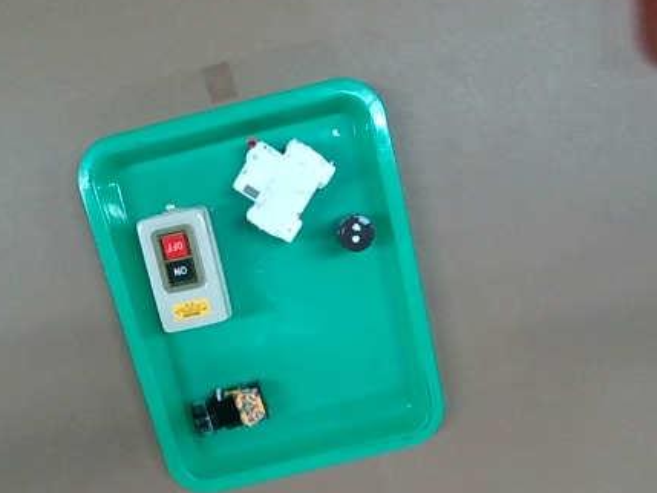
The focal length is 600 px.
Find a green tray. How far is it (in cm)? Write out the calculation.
Location: (326, 328)
Endpoints: (221, 107), (310, 468)
Size in the image = sqrt((310 - 221)^2 + (468 - 107)^2) = 372 px
Physical size ≈ 33.4 cm
Depth = focal length * physical size / size in the image = 600 * 33.4 / 372 = 53.9 cm
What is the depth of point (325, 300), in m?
0.551
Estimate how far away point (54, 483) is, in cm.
58.6
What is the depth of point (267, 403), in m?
0.570
